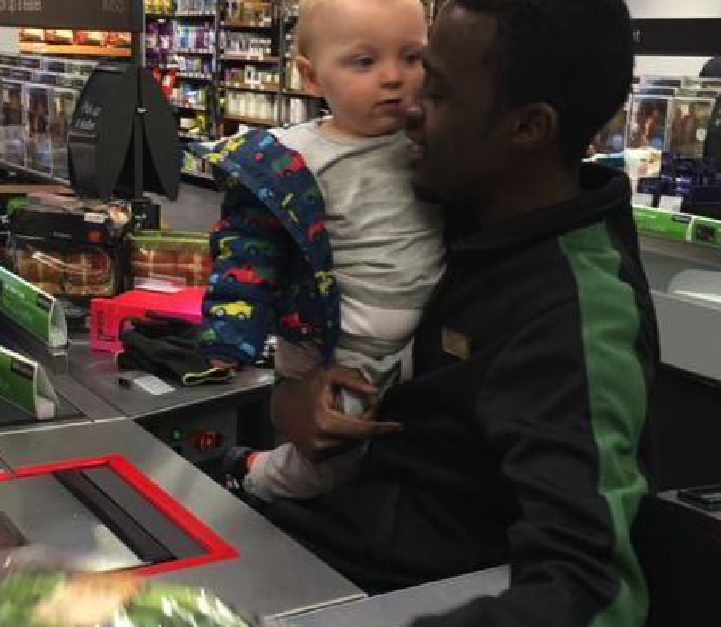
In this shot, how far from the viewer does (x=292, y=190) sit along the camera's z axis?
1427 mm

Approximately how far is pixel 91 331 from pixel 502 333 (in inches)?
54.6

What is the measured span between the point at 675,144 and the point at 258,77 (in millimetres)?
7873

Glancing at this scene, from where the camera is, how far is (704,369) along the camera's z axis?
314 centimetres

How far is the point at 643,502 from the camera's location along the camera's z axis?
1.08m

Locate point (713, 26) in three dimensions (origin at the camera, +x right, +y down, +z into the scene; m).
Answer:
(1.41, -1.15, 4.27)

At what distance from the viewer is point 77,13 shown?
309 centimetres

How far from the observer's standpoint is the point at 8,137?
3808 mm

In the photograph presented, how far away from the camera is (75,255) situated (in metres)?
2.57

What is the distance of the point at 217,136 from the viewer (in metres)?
12.8

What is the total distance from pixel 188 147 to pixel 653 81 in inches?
135

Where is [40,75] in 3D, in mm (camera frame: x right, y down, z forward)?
(-1093, -813, 3567)

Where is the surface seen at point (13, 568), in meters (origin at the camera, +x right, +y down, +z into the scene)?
(-0.32, 0.24, 0.96)

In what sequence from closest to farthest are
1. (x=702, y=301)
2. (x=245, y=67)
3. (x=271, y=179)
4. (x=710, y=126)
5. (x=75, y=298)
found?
(x=271, y=179) → (x=75, y=298) → (x=702, y=301) → (x=710, y=126) → (x=245, y=67)

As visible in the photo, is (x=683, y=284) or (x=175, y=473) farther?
(x=683, y=284)

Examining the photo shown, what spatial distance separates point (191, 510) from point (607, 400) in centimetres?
71

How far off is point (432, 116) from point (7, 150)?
301cm

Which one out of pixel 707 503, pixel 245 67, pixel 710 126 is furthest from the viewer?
pixel 245 67

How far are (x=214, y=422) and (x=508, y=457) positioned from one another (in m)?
1.17

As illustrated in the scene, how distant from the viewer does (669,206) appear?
402 cm

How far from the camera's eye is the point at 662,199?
4.03m

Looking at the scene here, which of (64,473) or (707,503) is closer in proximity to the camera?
(707,503)
